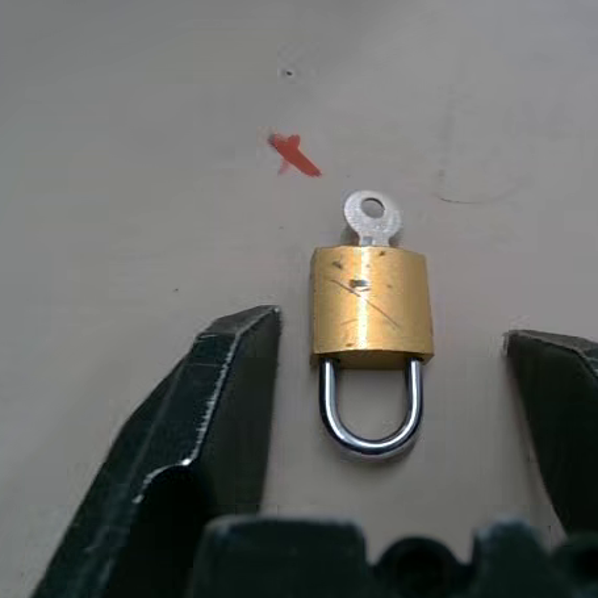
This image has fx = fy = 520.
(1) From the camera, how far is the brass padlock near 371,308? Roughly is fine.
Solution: 10 centimeters
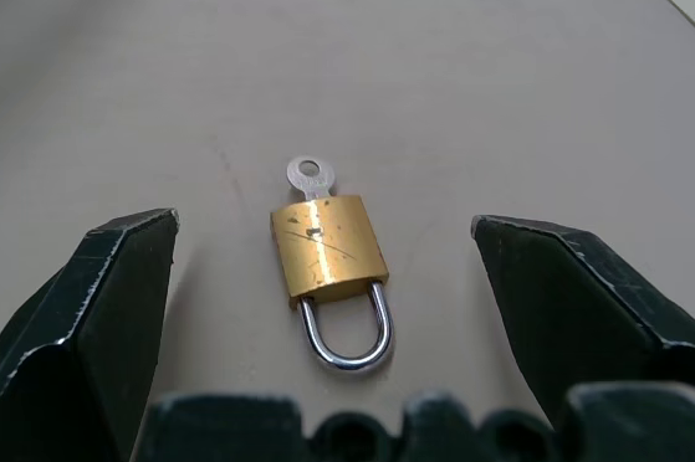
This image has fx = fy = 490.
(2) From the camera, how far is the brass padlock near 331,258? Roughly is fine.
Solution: 10 centimeters
